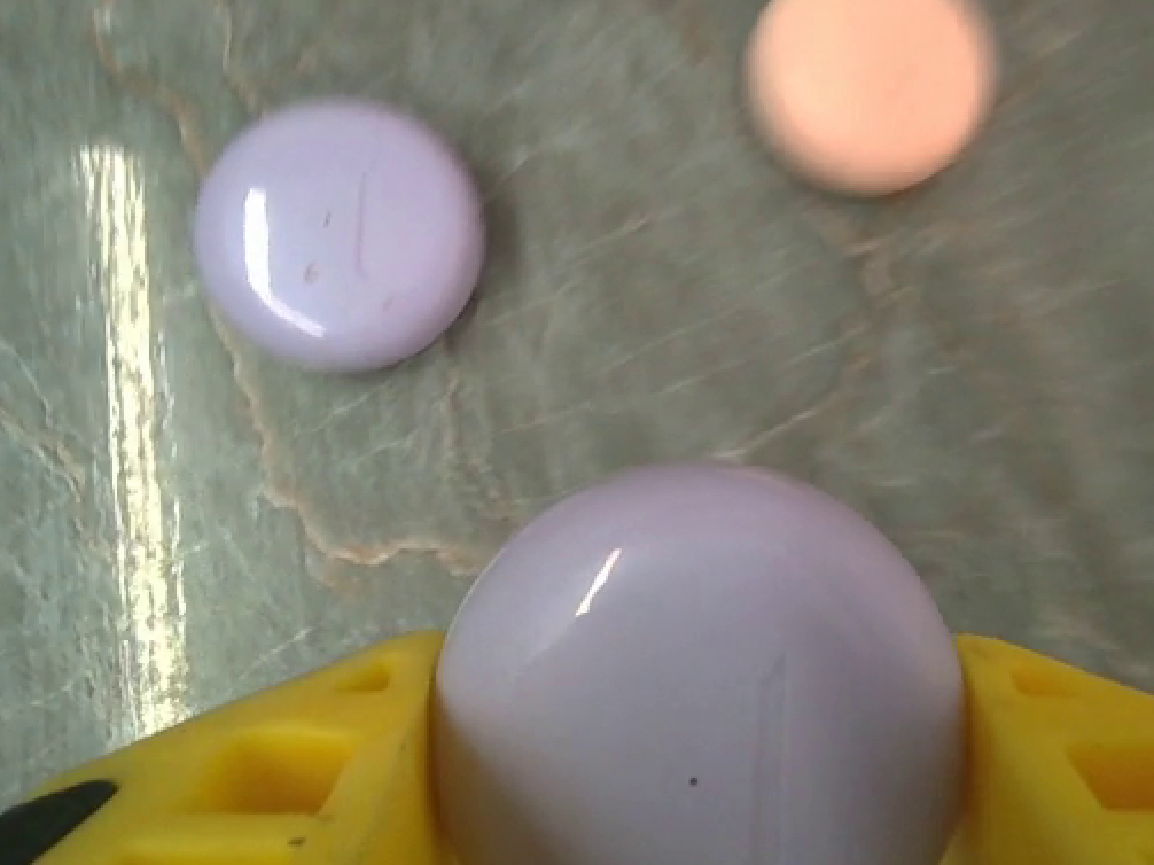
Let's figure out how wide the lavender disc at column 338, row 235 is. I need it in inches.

1.9 inches

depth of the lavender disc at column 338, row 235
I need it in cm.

15.6 centimetres

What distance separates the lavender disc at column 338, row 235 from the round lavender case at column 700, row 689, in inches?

4.5 inches

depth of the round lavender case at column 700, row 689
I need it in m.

0.075 metres

